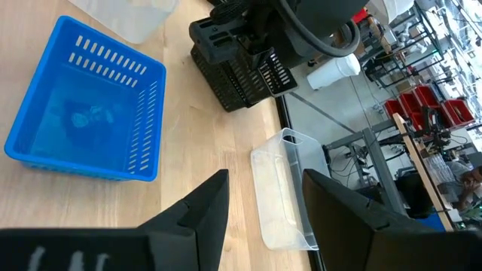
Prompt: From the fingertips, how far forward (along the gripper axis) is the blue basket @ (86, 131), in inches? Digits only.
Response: 5.8

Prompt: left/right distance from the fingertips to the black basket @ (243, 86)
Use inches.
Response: 0.4 left

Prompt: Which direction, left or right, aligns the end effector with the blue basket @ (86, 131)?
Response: left

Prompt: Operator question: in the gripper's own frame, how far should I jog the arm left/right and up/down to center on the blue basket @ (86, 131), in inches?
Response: 7.0 left, then 1.2 down

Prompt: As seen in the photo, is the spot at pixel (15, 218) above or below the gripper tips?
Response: below

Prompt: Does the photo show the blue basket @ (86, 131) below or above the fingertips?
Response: above

